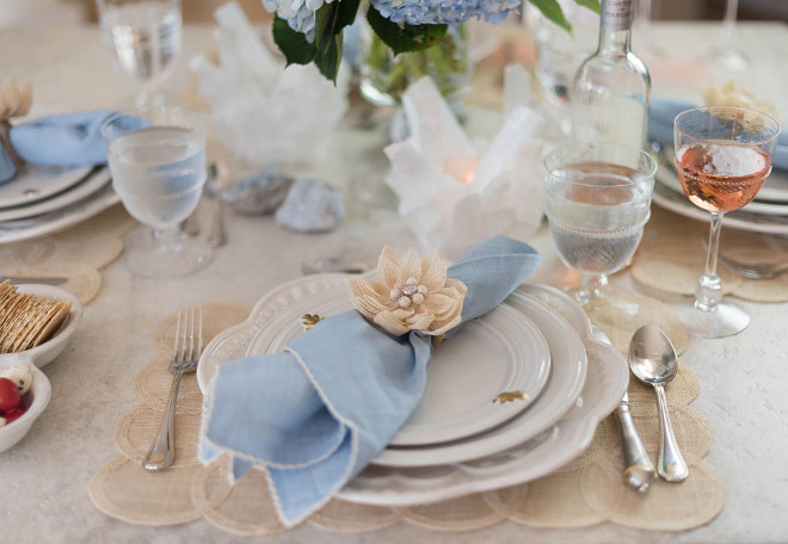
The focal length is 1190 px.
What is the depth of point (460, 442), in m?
0.777
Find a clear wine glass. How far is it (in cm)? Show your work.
Pixel: (719, 190)
Edges: (709, 335), (726, 106)
Size in the image = √((726 − 709)² + (335 − 106)²) = 230 px
Actual size ≈ 18.0 cm
Depth = focal length × actual size / size in the image = 1190 × 18.0 / 230 = 93.1 cm
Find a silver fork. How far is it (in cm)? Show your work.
Pixel: (177, 369)
Edges: (157, 469), (195, 309)
Size in the image = √((195 − 157)² + (469 − 309)²) = 164 px
Actual size ≈ 12.7 cm
Depth = focal length × actual size / size in the image = 1190 × 12.7 / 164 = 92.2 cm
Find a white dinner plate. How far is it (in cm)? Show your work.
Pixel: (466, 471)
Edges: (197, 368), (591, 432)
Size in the image = √((591 − 197)² + (432 − 368)²) = 399 px
Actual size ≈ 26.2 cm
Depth = focal length × actual size / size in the image = 1190 × 26.2 / 399 = 78.1 cm
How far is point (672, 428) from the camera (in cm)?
83.7
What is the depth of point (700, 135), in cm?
95.2
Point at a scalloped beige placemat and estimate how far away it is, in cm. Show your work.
Pixel: (476, 511)
Edges: (90, 482), (710, 468)
Size in the image = √((710 − 90)² + (482 − 468)²) = 620 px
Actual size ≈ 41.5 cm
Depth = focal length × actual size / size in the image = 1190 × 41.5 / 620 = 79.7 cm
